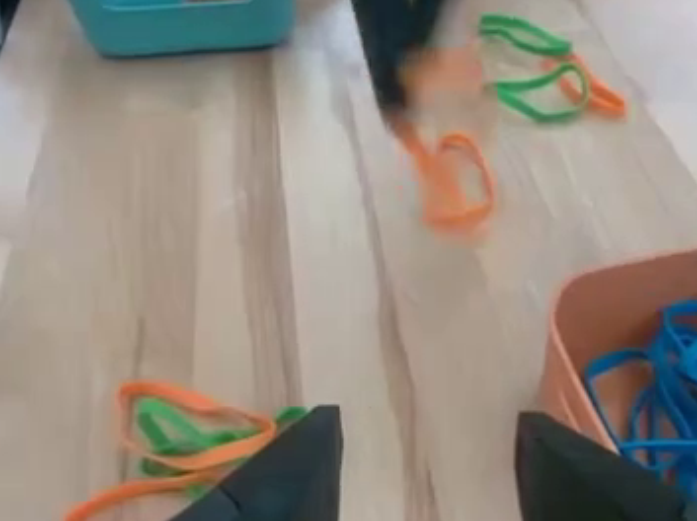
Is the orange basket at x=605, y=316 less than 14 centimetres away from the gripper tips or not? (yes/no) no
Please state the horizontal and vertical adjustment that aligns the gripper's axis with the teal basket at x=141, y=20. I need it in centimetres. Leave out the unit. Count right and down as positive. [-15.9, -9.3]
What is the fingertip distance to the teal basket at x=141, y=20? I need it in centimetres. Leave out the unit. 39.2
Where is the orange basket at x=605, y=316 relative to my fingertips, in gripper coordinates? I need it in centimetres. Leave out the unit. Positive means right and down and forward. [8.3, 3.4, 15.0]
